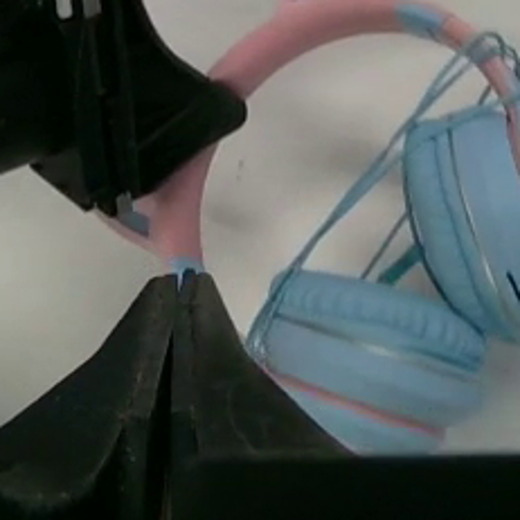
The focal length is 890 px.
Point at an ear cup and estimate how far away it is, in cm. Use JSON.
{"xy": [377, 361], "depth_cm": 30.1}
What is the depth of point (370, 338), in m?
0.303
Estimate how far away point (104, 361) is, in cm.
10.5
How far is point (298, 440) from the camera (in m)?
0.081
